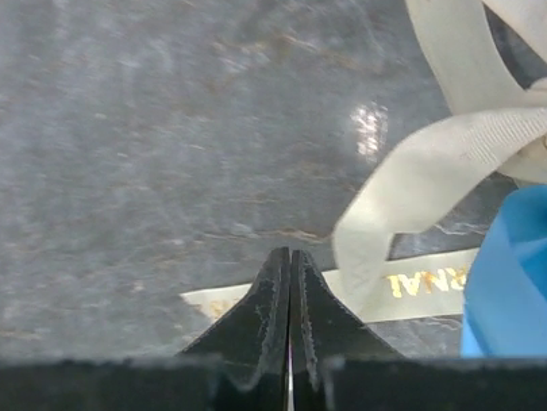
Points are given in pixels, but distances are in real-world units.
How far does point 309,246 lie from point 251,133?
59 millimetres

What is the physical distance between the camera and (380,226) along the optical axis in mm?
188

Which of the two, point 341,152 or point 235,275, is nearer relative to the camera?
point 341,152

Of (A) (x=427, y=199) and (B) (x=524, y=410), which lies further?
(A) (x=427, y=199)

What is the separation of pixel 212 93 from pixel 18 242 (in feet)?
0.60

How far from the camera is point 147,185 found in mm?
286

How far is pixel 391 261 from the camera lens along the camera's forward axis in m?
0.22

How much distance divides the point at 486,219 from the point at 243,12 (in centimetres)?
14.0

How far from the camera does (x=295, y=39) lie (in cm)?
22.9

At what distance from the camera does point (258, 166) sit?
0.816ft

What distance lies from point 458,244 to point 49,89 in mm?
245

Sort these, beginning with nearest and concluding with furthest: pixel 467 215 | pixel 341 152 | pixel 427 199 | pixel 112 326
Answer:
1. pixel 427 199
2. pixel 467 215
3. pixel 341 152
4. pixel 112 326

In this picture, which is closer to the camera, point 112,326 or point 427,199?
point 427,199

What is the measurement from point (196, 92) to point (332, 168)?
0.08 meters

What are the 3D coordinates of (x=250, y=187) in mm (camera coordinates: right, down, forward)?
(-11, -9, 253)

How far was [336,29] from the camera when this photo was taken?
0.22 m

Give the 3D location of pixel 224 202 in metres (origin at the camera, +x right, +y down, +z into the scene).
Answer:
(-0.024, -0.002, 0.262)

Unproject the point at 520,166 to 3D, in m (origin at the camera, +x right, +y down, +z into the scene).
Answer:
(0.067, -0.011, 0.140)

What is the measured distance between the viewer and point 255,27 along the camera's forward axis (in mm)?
237

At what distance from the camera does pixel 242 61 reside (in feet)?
0.80

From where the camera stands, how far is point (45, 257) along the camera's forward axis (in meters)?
0.34

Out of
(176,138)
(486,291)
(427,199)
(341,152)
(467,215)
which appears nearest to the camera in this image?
(486,291)

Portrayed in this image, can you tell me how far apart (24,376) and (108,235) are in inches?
11.15
